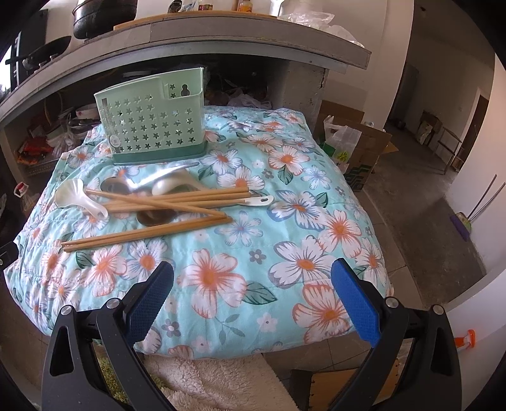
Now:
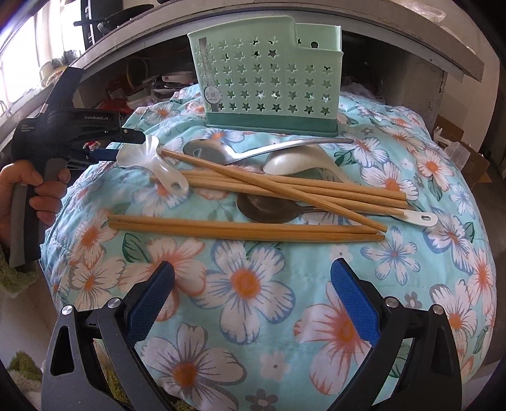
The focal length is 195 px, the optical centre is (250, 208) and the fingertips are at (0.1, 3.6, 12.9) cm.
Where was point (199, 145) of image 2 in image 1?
[111, 182]
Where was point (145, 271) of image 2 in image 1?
[93, 270]
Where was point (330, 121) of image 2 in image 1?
[198, 145]
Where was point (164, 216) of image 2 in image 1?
[97, 234]
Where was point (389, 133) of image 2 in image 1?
[251, 141]
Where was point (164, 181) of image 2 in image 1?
[92, 212]
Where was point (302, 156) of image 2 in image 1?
[172, 179]
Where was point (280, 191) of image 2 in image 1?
[159, 205]
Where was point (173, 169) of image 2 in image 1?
[96, 203]
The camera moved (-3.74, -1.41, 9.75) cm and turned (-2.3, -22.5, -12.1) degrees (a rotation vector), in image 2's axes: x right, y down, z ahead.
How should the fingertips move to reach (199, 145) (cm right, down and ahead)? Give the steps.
Match in image 1: (111, 182)
Lens distortion: too large to triangulate
Estimated depth ~ 21.0 cm
Right of the camera ~ -5.8 cm
Down from the camera ~ -7.2 cm
Offset = (right, down, depth) - fingertips = (-5.8, -7.2, 21.0) - (0.1, 3.6, 12.9) = (-5.9, -10.8, 8.1) cm
Between the fingers? no
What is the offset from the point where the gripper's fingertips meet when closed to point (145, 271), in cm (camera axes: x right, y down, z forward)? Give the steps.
Match in image 1: (93, 270)
Lens distortion: too large to triangulate
Estimated depth ~ 12.0 cm
Right of the camera ~ -7.6 cm
Down from the camera ~ 4.5 cm
Offset = (right, down, depth) - fingertips = (-7.6, 4.5, 12.0) - (0.1, 3.6, 12.9) = (-7.7, 0.9, -0.9) cm
Between the fingers? no
